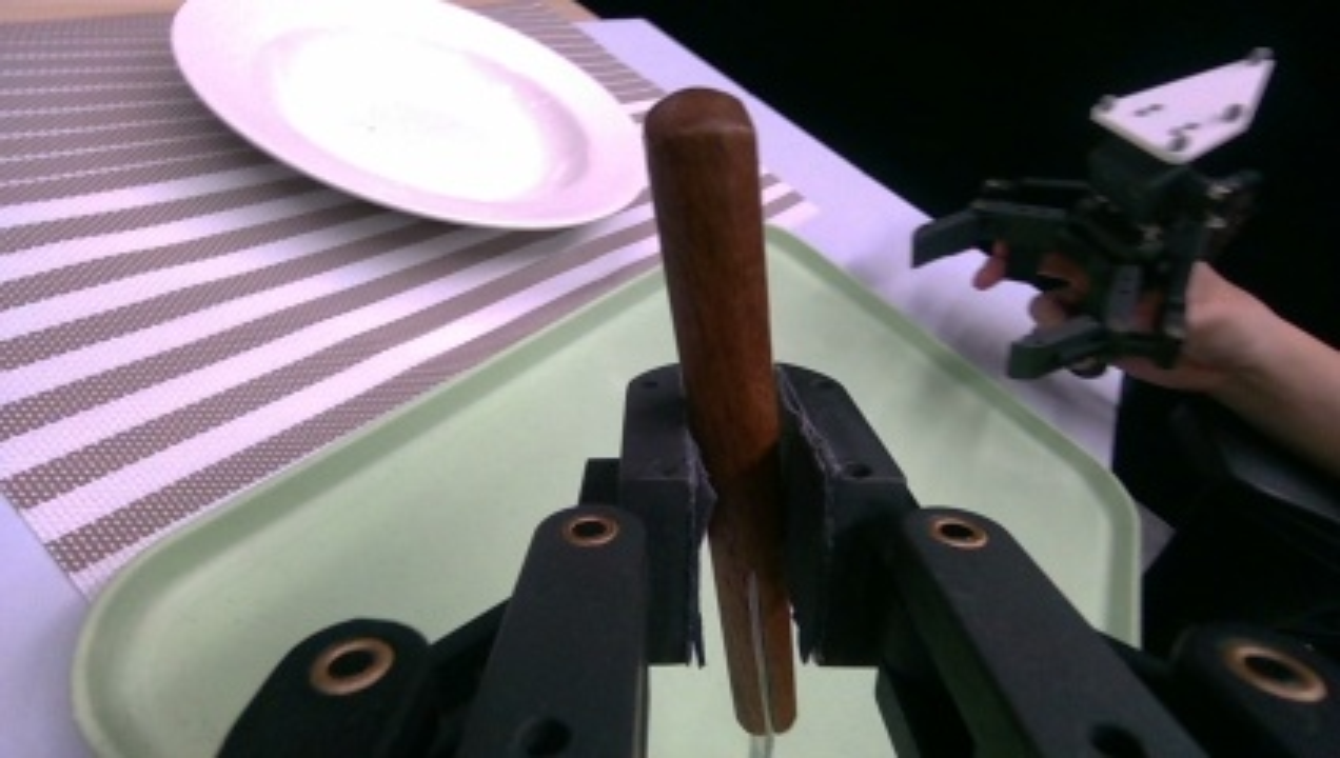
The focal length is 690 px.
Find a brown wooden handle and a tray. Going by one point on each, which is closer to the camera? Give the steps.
Brown wooden handle: at (700, 131), depth ≈ 6.8 cm
Tray: at (383, 532), depth ≈ 20.3 cm
Compare the depths: 6.8 < 20.3
Closer to the camera: brown wooden handle
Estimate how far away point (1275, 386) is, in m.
0.38
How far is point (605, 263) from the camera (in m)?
0.34
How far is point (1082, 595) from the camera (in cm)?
31.2
